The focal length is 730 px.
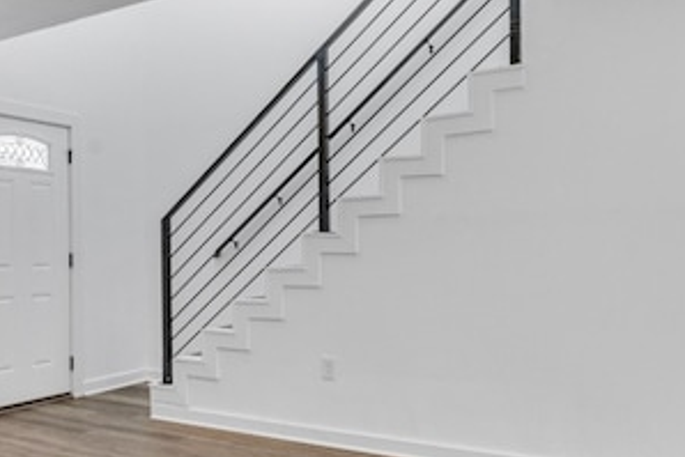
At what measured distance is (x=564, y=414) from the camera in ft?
12.3

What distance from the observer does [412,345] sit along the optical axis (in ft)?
13.4

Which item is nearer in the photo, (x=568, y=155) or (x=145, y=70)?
(x=568, y=155)

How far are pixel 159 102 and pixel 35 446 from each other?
3.19m

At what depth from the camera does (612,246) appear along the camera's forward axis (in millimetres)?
3704

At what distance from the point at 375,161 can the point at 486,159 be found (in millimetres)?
835

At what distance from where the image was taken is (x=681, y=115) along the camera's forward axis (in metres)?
3.62

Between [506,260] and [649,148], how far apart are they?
2.65ft

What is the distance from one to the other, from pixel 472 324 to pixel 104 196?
3307mm

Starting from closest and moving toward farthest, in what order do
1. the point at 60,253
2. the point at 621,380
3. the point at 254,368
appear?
the point at 621,380
the point at 254,368
the point at 60,253

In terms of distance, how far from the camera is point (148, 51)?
6187mm

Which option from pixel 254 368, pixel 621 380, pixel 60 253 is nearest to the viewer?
pixel 621 380

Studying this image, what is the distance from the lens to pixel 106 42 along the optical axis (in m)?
5.87

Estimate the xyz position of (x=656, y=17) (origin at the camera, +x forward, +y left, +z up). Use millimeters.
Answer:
(3677, -1391, 959)

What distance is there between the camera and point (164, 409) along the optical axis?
4731 mm

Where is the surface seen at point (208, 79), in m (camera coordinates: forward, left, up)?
(5.99, 1.13, 1.23)

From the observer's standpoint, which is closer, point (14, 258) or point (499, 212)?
point (499, 212)

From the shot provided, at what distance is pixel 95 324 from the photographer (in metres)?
5.66

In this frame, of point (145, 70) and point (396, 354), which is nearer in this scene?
point (396, 354)

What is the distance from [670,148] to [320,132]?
1.93 metres

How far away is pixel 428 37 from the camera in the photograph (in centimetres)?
437

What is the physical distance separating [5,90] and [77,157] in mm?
773

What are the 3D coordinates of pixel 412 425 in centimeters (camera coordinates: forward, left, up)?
(407, -36, -108)
